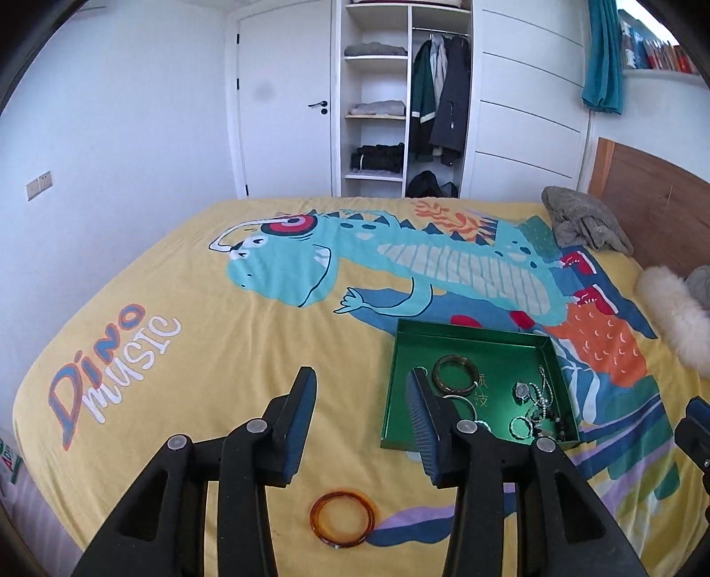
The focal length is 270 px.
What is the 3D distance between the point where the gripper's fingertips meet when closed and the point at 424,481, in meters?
0.26

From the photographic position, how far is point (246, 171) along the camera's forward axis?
2.10 metres

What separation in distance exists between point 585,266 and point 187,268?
1.14 metres

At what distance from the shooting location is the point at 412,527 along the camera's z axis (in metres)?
0.24

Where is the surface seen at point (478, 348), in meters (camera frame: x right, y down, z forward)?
(0.208, 0.082, 0.451)

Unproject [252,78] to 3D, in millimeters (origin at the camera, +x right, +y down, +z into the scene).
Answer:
(-891, -1835, 1545)

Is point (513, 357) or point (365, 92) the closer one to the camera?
point (513, 357)

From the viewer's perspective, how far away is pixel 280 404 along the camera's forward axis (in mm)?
92

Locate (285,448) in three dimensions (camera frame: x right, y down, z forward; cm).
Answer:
(-2.3, 4.4, 7.2)

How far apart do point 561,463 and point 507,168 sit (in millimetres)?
1594

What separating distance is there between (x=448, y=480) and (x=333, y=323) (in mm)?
437

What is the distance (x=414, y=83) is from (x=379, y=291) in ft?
4.35

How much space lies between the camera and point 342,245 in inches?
28.81

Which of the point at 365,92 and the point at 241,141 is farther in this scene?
the point at 241,141

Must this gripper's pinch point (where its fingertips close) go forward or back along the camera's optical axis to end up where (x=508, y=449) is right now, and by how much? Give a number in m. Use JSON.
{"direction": "back", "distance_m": 0.063}

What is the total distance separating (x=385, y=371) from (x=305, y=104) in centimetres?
210.6

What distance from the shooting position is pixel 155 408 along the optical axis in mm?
329

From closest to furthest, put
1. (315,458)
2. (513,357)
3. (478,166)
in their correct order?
(315,458)
(513,357)
(478,166)

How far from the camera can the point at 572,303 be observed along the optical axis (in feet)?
1.73

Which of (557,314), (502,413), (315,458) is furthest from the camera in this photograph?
(557,314)

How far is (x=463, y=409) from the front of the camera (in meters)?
0.36

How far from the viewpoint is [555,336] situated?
45.6 centimetres

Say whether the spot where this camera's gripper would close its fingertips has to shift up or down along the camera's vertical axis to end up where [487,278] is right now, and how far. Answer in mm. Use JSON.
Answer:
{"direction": "up", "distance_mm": 93}

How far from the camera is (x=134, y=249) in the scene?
1257 millimetres

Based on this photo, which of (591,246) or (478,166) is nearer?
(591,246)

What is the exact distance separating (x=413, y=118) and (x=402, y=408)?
1485 millimetres

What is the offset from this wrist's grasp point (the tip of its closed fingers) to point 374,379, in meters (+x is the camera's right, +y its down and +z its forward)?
(0.021, 0.082, 0.275)
